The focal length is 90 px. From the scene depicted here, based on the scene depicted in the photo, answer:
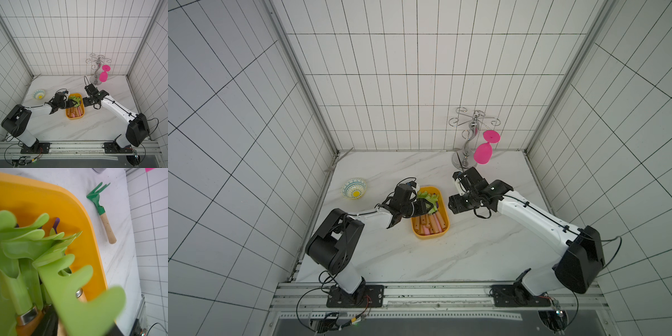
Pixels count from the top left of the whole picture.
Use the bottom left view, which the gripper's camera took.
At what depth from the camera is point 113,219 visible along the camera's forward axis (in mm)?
372

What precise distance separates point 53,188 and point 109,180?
37.7 cm

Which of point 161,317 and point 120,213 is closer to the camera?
point 120,213

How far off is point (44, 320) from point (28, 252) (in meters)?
0.051

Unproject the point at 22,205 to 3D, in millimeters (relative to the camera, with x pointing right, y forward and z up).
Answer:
(-54, 77, 38)

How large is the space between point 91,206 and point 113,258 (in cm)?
17.8

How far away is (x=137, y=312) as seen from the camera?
0.532m

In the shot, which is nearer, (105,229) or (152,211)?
(105,229)

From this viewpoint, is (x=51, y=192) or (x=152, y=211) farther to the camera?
(x=152, y=211)

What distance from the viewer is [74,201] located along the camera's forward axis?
4.21 inches

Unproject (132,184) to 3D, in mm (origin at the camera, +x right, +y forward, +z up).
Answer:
(278, 591, 375)

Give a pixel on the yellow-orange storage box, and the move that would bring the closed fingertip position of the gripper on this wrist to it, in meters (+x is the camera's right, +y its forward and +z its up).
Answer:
(80, 212), offset (0.007, 0.026, 0.098)

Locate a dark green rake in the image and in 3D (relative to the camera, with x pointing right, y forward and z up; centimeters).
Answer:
[102, 210], at (5.0, 27.2, 11.0)

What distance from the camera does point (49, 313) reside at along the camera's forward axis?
0.072 m

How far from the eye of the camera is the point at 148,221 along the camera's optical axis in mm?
580

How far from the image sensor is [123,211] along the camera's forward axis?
485mm

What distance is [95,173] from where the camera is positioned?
0.290 m

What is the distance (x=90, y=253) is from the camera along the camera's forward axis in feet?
0.483

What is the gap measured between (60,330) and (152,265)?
67.1 centimetres
